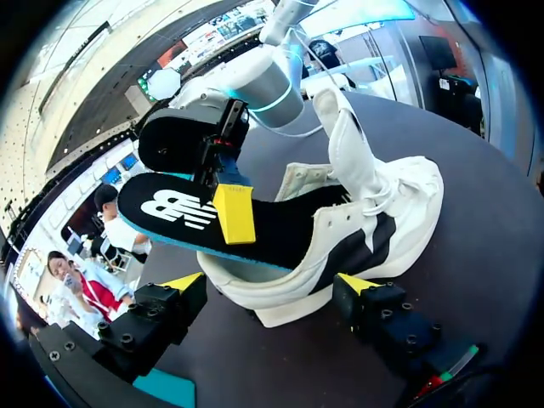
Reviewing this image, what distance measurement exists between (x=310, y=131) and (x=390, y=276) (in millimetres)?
482

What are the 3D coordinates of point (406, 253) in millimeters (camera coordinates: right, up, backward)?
(129, -43, -131)

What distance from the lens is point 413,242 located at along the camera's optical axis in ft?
0.416

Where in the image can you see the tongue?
(353, 144)

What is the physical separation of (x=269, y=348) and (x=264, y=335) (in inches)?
0.72

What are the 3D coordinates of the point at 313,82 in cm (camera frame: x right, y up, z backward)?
(42.2, 123.6, -142.2)

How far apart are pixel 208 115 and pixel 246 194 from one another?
0.112 meters

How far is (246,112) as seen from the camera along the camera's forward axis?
0.502ft

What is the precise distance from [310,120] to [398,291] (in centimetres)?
65.3

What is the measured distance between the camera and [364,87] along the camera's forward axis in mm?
1595

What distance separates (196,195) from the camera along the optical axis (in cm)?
12.8

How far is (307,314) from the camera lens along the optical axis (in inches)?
6.67

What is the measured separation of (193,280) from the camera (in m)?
0.087

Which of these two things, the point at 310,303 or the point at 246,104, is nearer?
the point at 246,104

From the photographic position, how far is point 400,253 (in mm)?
130

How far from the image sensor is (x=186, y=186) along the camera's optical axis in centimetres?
12.9

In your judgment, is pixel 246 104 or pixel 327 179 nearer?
pixel 246 104

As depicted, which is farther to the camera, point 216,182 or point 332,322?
point 332,322
